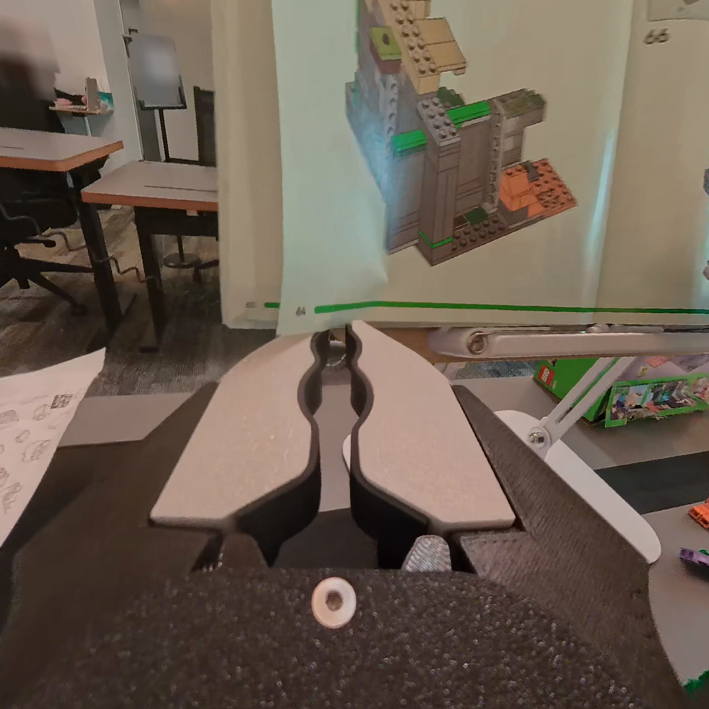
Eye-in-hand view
the open instruction booklet @ 470,126 camera distance: 15.4 centimeters
the white stand @ 588,341 camera distance: 19.2 centimeters
the lego box @ 640,395 camera distance: 41.0 centimeters
the spot at 520,313 camera distance: 17.1 centimeters
the spot at 382,379 camera distance: 9.7 centimeters
the spot at 627,147 camera distance: 19.1 centimeters
the spot at 522,541 camera depth: 6.2 centimeters
Distance (the white stand @ 588,341, the lego box @ 640,395): 29.4 centimeters
